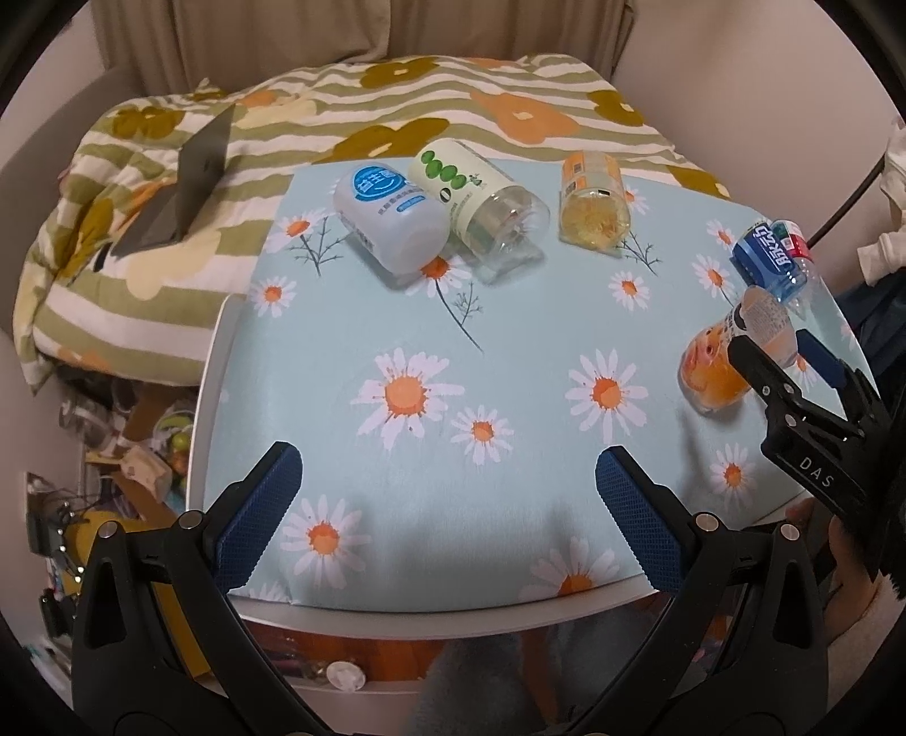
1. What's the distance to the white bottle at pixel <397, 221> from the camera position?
0.209 m
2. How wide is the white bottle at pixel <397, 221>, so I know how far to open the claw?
0.055 m
